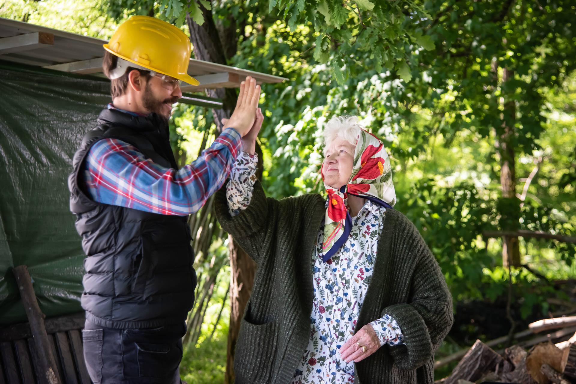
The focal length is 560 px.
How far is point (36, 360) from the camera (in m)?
3.070
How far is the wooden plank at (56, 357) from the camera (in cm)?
317.2
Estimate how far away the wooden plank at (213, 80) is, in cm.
351.4
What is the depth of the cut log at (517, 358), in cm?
427.7
